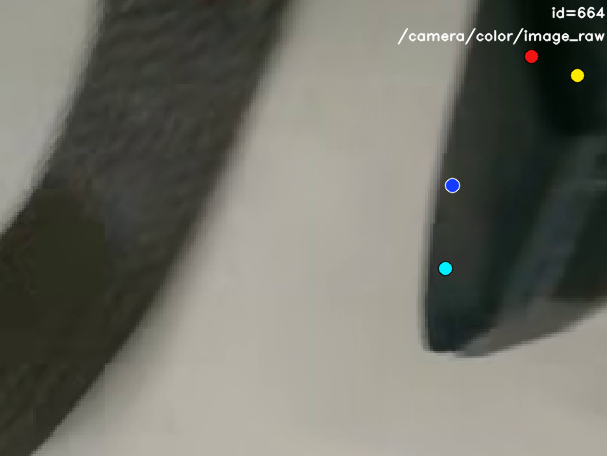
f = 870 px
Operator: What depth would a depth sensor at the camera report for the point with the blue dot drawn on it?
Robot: About 3.5 inches.
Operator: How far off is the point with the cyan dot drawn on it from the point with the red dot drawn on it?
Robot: About 1.3 inches.
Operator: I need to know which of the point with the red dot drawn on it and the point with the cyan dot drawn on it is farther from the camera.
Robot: The point with the cyan dot drawn on it.
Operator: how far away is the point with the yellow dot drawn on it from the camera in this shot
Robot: About 2.5 inches.
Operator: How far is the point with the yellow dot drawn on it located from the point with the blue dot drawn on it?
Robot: About 1.0 inches.
